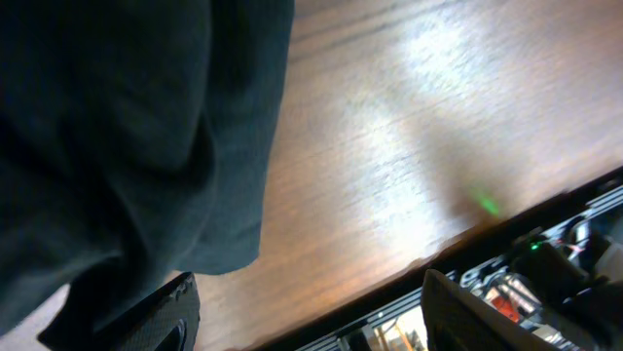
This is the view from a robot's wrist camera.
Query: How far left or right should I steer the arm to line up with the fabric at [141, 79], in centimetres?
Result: left 6.7 cm
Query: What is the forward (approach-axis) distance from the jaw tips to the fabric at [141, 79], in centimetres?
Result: about 5.8 cm
